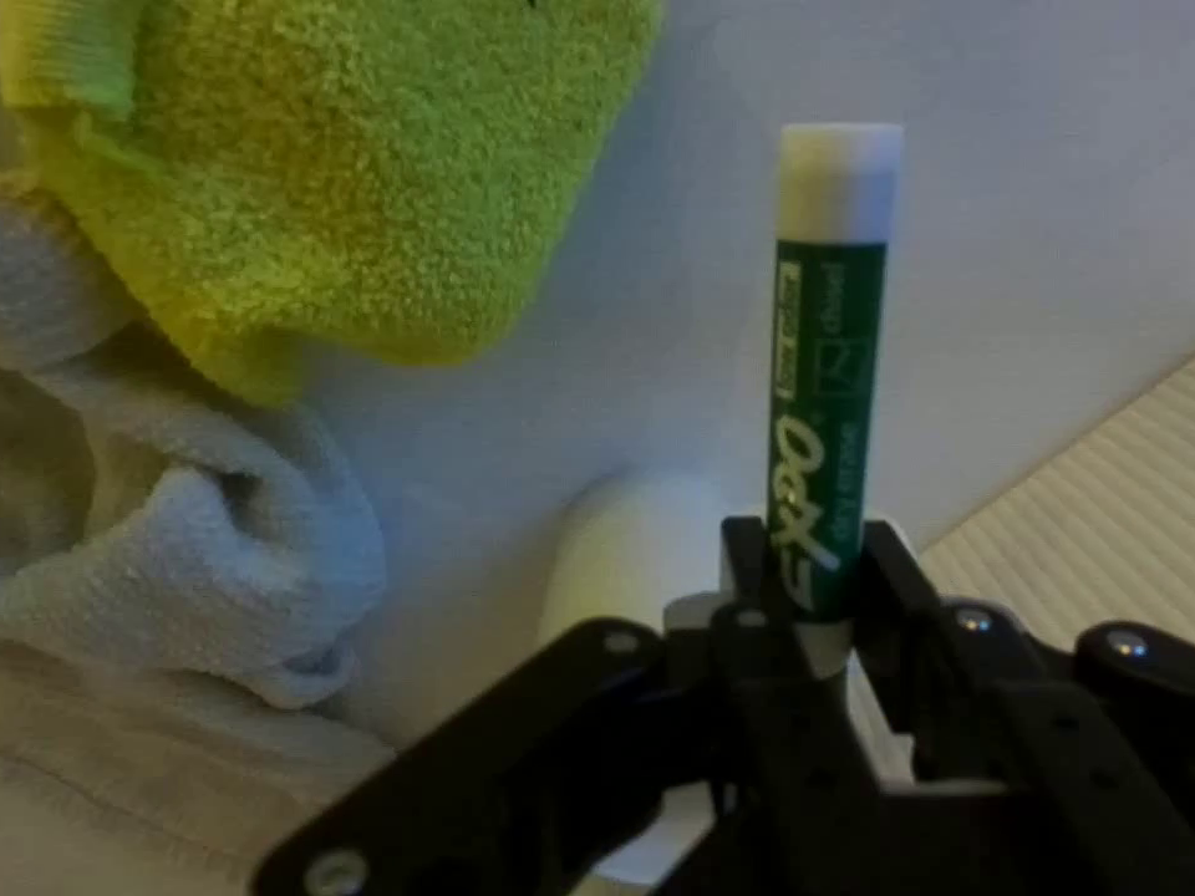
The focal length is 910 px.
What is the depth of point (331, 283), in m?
0.198
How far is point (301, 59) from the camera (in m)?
0.171
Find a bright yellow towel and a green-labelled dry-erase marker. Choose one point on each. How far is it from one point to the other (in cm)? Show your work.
Bright yellow towel: pixel (356, 173), depth ≈ 18.5 cm
Green-labelled dry-erase marker: pixel (829, 349), depth ≈ 13.5 cm
Gap in the image plane ≈ 9.5 cm
Depth gap = 18.5 - 13.5 = 5.0 cm
Straight-line distance = √(gap in the image plane² + depth gap²) = √(9.5² + 5.0²) = 10.7 cm
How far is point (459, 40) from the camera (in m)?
0.181
